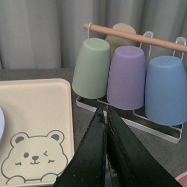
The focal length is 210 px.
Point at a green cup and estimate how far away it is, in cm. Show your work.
Location: (92, 69)
Opposite edges: (87, 98), (96, 37)
Size in the image = √((96 - 87)² + (98 - 37)²) = 62 px
True size ≈ 12.3 cm
Depth = focal length × true size / size in the image = 210 × 12.3 / 62 = 41.7 cm
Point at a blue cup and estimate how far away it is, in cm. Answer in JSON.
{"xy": [167, 89], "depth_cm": 33.7}
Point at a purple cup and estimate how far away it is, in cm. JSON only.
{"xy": [126, 78], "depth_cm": 36.6}
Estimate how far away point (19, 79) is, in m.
0.573
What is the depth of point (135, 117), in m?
0.443
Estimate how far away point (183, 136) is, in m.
0.414
